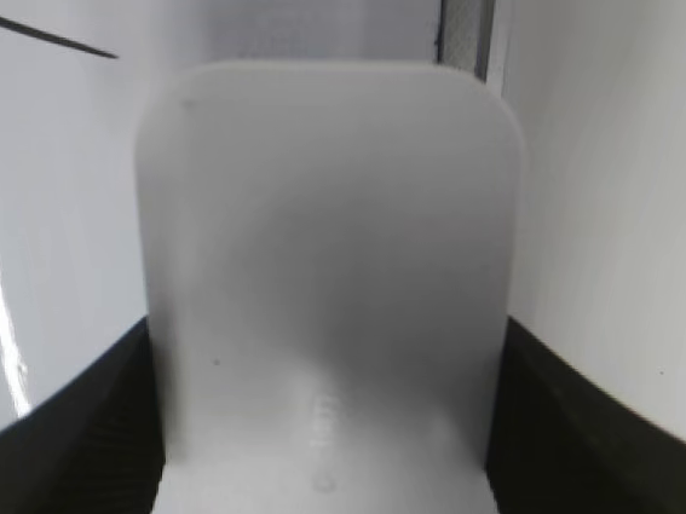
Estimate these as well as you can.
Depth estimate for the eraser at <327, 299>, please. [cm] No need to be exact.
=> It's roughly 11 centimeters from the lens.
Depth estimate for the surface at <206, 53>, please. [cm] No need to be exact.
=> It's roughly 17 centimeters from the lens.
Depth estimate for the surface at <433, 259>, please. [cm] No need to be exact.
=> It's roughly 11 centimeters from the lens.
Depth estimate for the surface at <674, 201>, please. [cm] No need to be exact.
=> It's roughly 19 centimeters from the lens.
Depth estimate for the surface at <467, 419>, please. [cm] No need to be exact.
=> It's roughly 12 centimeters from the lens.
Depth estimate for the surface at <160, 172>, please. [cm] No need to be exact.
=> It's roughly 10 centimeters from the lens.
